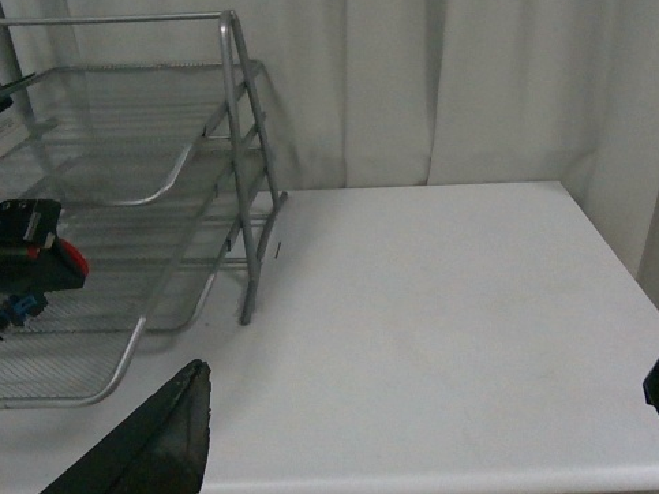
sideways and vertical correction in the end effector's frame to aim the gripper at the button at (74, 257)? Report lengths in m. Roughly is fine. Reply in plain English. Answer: Shift 0.20 m to the left and 0.12 m down.
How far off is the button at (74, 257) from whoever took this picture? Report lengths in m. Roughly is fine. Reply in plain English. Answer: 0.35 m or so.
